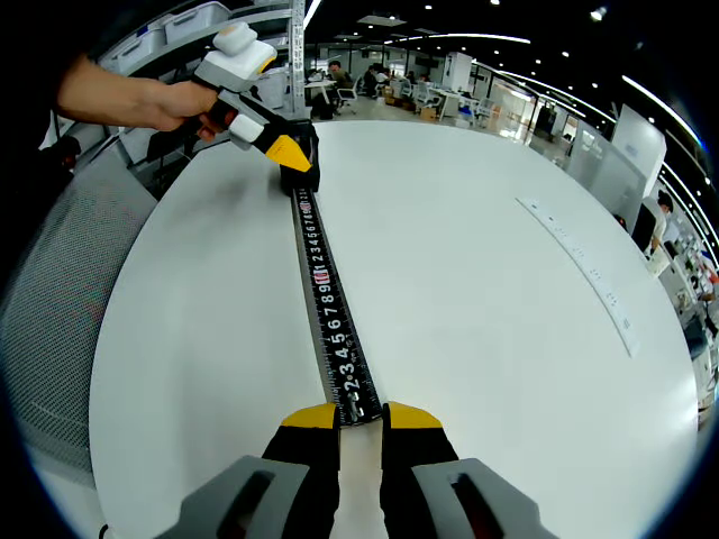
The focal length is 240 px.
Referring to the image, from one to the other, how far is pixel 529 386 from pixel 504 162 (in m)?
0.519

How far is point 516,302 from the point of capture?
17.9 centimetres

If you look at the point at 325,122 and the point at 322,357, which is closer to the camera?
the point at 322,357

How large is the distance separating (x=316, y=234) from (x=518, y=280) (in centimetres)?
19.7

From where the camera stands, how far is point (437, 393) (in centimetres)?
13.3

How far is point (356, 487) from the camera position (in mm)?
95

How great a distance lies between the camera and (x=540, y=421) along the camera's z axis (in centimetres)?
11.5

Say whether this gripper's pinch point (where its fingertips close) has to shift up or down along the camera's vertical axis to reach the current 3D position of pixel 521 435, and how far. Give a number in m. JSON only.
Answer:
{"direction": "down", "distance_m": 0.038}

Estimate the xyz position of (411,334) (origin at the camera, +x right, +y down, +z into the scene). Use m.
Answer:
(0.034, 0.032, 0.159)

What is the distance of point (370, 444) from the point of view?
4.42 inches

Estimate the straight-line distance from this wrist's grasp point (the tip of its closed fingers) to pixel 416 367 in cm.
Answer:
3.7

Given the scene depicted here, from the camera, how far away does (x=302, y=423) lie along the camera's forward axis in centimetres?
8.2

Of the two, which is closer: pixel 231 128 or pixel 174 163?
pixel 231 128

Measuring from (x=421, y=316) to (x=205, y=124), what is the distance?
30.7cm

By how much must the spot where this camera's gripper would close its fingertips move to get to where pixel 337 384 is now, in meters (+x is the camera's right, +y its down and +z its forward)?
(-0.017, -0.010, -0.007)

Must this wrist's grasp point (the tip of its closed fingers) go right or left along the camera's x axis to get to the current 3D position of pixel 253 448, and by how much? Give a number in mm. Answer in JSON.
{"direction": "left", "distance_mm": 68}

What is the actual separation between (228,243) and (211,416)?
0.535 feet

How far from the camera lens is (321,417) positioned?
8.8 centimetres

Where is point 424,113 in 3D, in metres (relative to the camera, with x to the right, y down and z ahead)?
(1.188, -3.341, 3.559)

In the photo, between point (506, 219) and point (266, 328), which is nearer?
point (266, 328)

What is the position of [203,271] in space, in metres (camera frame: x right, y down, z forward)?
(-0.146, -0.015, 0.185)

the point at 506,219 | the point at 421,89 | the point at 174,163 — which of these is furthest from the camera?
the point at 421,89

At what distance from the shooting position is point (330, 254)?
0.190 meters

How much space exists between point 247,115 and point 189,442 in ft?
0.914

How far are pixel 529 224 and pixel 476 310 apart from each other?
0.654 ft

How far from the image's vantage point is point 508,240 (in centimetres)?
23.2

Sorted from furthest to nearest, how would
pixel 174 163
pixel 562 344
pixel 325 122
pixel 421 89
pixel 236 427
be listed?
pixel 421 89, pixel 174 163, pixel 325 122, pixel 562 344, pixel 236 427
